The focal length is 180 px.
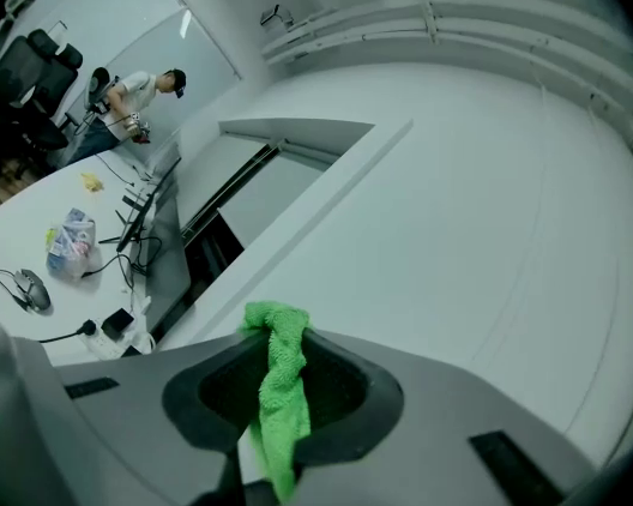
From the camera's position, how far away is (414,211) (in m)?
0.402

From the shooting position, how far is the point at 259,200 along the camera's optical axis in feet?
3.037

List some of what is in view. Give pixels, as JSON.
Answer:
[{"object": "person", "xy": [137, 100]}]

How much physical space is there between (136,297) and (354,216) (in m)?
0.746

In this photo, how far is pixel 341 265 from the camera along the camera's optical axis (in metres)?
0.407

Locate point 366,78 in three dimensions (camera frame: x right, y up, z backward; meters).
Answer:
(0.367, 1.115, -0.884)

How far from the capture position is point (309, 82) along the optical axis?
1226 millimetres

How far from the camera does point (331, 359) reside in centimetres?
7.8

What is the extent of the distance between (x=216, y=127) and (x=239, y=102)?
1.479 feet

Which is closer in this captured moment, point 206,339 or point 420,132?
point 206,339

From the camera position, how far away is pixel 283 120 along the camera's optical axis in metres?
0.913

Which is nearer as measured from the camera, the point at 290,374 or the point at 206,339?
the point at 290,374

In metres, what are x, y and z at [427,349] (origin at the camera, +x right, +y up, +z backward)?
(0.195, -0.167, -0.281)

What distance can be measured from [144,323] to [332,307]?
0.561 m

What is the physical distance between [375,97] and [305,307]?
0.985 metres

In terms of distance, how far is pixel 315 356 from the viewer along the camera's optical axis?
0.292ft

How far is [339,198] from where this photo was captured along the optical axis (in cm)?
48.5

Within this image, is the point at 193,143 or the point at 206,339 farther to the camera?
the point at 193,143
